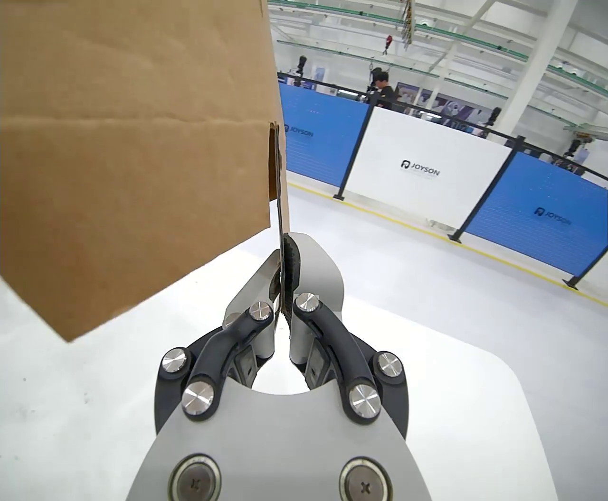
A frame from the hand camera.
Input: Please tell me the depth of pixel 32,340 as seen from the camera.
Output: about 0.29 metres
Input: Tell me the distance from the camera to pixel 174,360.
Output: about 0.07 metres
Input: Which is closer to where the photo was taken from, pixel 519,260 or pixel 508,353?
Output: pixel 508,353
Input: Now determine: pixel 504,409 or pixel 332,110, which is farther from the camera?
Output: pixel 332,110
Input: In this picture, how far from the camera is pixel 460,242?
Output: about 2.52 metres
